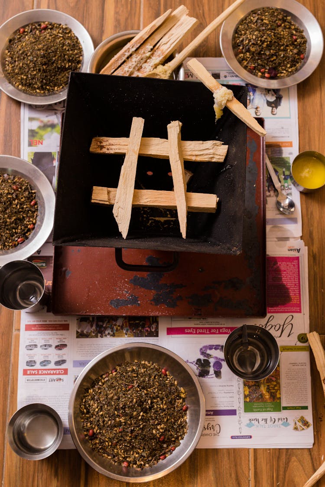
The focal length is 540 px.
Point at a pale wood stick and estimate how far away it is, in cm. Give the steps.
Position in the image: (162, 148)
Endpoints: (91, 144), (226, 151)
Size in the image = sqrt((226 - 91)^2 + (151 - 144)^2) = 135 px
True size: about 21.4 cm
Distance from the camera = focal length * true size / size in the image = 540 * 21.4 / 135 = 85.6 cm
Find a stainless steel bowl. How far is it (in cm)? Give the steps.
Position in the image: (183, 382)
Endpoints: (114, 478), (160, 346)
Size in the image = sqrt((160 - 114)^2 + (478 - 346)^2) = 140 px
True size: about 24.1 cm
Distance from the camera = focal length * true size / size in the image = 540 * 24.1 / 140 = 93.0 cm
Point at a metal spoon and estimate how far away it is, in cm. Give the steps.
Position in the image: (281, 198)
Endpoints: (265, 154), (289, 214)
Size in the image = sqrt((289 - 265)^2 + (214 - 154)^2) = 65 px
True size: about 12.2 cm
Distance from the camera = focal length * true size / size in the image = 540 * 12.2 / 65 = 101.4 cm
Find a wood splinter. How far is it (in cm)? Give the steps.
Position in the image: (158, 199)
Endpoints: (92, 195), (216, 202)
Size in the image = sqrt((216 - 92)^2 + (202 - 195)^2) = 124 px
True size: about 19.3 cm
Distance from the camera = focal length * true size / size in the image = 540 * 19.3 / 124 = 84.0 cm
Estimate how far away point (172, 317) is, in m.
1.001
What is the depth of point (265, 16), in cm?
103.1
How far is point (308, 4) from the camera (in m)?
1.077
